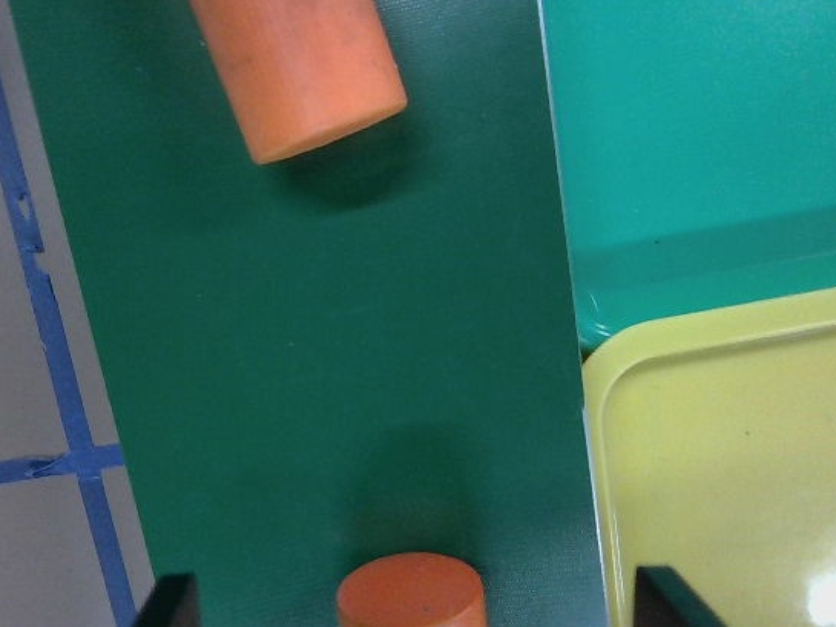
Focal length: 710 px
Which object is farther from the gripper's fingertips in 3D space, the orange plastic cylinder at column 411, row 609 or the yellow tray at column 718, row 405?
the yellow tray
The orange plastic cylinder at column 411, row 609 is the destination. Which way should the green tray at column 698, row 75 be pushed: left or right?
left
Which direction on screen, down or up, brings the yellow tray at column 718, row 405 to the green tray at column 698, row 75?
up
